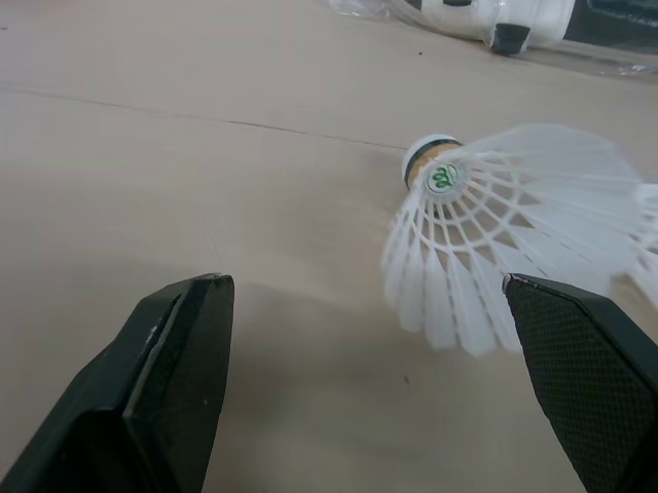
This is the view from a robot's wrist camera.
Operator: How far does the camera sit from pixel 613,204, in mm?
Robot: 140 millimetres
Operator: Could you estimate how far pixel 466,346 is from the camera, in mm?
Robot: 119 millimetres
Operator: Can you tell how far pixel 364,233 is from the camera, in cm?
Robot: 14.3 centimetres
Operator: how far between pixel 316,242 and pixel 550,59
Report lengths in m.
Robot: 0.239 metres
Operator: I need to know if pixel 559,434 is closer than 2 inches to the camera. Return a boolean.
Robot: false
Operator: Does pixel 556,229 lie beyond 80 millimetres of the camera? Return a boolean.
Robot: true
